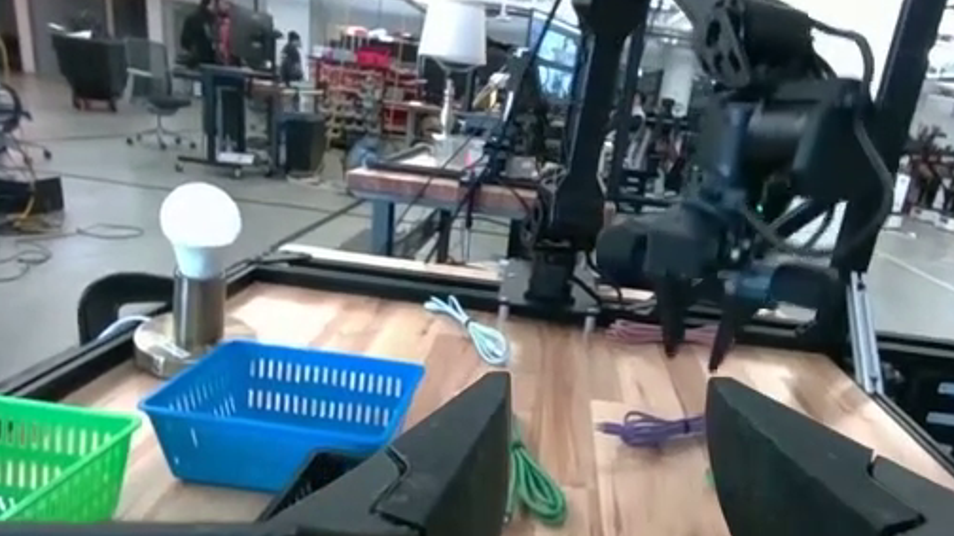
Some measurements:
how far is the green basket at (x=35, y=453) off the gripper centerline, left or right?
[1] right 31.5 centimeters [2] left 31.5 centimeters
2
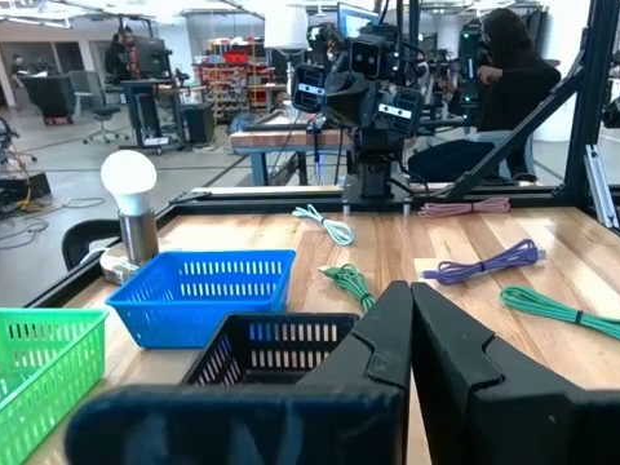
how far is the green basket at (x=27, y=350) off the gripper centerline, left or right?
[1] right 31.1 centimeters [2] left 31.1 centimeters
2
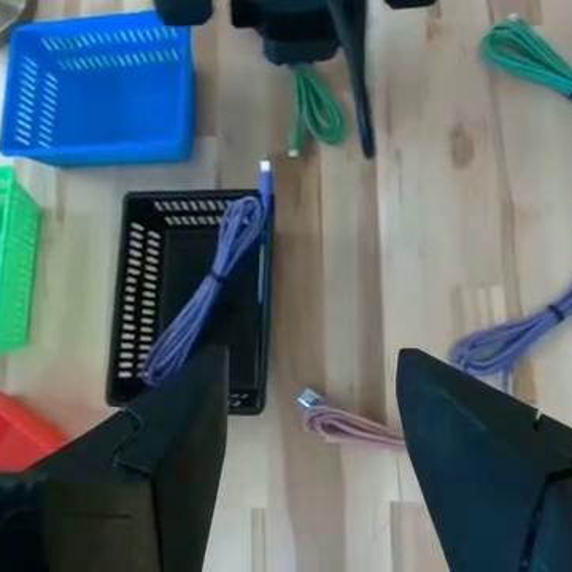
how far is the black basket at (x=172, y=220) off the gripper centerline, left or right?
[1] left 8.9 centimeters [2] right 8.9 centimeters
1
